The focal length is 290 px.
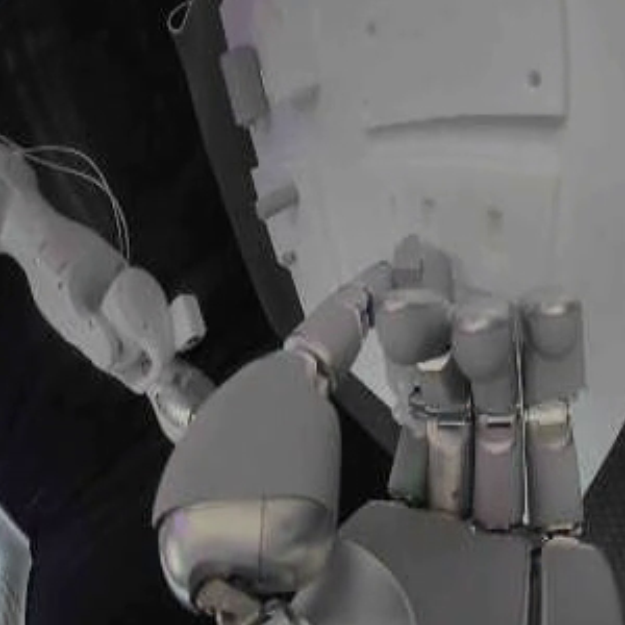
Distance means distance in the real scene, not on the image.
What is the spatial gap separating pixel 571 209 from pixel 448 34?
7.3 cm

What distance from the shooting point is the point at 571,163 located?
0.222 feet

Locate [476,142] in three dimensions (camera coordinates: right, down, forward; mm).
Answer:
(67, -61, 101)

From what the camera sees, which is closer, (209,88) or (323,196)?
(323,196)

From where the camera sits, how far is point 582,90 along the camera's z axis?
5.5 cm

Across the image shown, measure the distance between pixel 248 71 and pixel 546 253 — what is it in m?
0.26

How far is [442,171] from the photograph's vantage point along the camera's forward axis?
0.12 meters

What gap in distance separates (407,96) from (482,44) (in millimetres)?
43

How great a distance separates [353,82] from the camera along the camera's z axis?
146mm

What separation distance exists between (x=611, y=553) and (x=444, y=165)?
0.765 ft

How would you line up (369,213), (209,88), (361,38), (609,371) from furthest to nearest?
(209,88) > (369,213) > (361,38) > (609,371)

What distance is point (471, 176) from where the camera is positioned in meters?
0.10

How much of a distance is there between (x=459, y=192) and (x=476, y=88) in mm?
38

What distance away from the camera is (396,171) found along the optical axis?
140 millimetres

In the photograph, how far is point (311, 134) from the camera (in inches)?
8.14

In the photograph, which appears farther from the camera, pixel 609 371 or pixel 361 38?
pixel 361 38

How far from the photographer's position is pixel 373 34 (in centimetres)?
11.5

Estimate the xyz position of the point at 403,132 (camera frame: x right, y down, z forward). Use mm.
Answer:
(44, -77, 133)

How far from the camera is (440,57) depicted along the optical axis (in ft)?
0.30

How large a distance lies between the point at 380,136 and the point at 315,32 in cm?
7.6

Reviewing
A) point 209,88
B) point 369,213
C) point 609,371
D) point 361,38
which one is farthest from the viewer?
point 209,88

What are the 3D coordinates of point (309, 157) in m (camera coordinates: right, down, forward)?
(-0.006, -0.101, 0.222)

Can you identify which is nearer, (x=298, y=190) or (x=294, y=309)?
(x=298, y=190)
